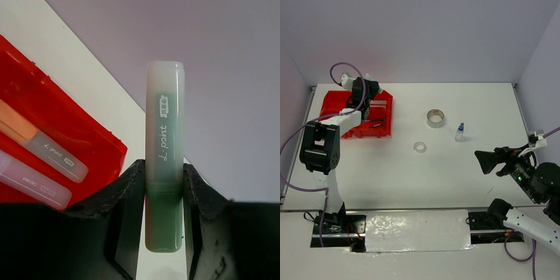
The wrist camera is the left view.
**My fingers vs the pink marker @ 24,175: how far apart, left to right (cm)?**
13.3 centimetres left

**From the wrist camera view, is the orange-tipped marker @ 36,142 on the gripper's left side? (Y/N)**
Y

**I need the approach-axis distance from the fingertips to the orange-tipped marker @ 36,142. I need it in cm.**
6.0 centimetres

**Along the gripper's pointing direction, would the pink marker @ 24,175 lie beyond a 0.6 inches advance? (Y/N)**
Y

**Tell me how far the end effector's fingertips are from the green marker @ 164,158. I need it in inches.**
0.8 inches

